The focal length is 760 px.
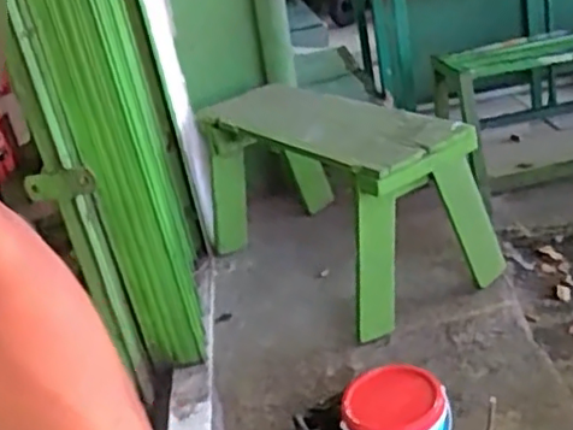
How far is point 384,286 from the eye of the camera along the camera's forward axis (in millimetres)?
1601

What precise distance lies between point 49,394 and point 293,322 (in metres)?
1.451

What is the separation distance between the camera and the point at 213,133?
2040 millimetres

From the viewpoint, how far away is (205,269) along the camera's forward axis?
2055mm

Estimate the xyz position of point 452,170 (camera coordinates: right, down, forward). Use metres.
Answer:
(0.347, -0.093, 1.561)

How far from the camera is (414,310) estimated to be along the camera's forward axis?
66.91 inches

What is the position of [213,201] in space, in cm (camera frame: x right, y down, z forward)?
(-21.1, -4.0, 226.9)

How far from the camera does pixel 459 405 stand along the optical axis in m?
1.482

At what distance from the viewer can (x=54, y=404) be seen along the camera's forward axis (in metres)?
0.359

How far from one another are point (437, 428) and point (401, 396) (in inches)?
3.45

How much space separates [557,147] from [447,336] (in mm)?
1343

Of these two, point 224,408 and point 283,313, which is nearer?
point 224,408

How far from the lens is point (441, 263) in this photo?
1789 mm

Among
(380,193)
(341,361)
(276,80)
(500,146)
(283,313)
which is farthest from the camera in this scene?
(500,146)

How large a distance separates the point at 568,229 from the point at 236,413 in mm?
1045

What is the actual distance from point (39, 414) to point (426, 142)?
1.257 meters

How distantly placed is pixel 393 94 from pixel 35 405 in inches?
104.31

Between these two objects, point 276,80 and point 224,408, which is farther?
point 276,80

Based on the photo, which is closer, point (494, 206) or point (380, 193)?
point (380, 193)

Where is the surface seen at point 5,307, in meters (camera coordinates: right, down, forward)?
(-0.126, 0.041, 0.355)

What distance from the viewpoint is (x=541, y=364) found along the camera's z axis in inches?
61.50

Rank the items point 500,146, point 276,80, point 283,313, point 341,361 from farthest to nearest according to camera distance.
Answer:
point 500,146
point 276,80
point 283,313
point 341,361

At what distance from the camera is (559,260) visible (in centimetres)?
197.0
